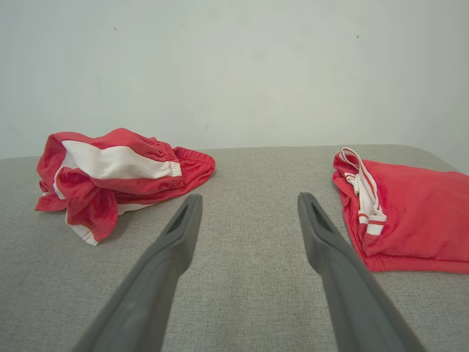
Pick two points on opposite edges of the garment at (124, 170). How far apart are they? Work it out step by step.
Actual size ~ 12.3 cm
Edges: (103, 239), (136, 134)
Apparent size = sqrt((136 - 103)**2 + (239 - 134)**2) = 110 px
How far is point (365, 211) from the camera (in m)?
0.257
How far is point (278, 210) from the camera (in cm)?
29.1
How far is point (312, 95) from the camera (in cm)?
61.1
